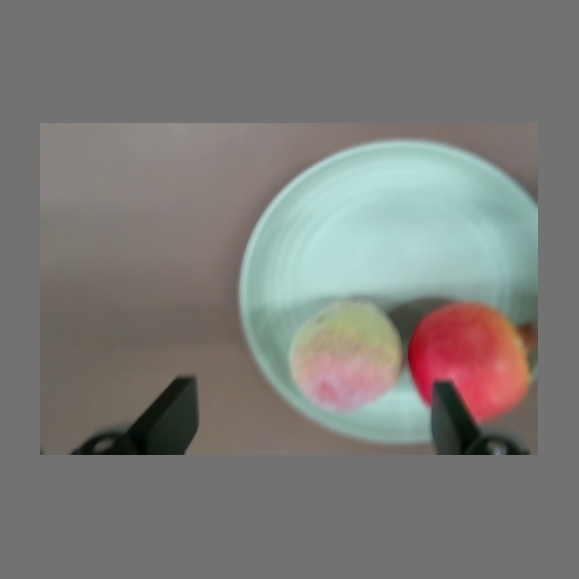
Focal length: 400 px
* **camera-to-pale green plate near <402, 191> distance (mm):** 282
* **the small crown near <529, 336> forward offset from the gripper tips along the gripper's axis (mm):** 97
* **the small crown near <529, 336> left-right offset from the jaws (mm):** 135 to the right
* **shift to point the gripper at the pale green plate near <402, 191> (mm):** 53 to the right and 82 up
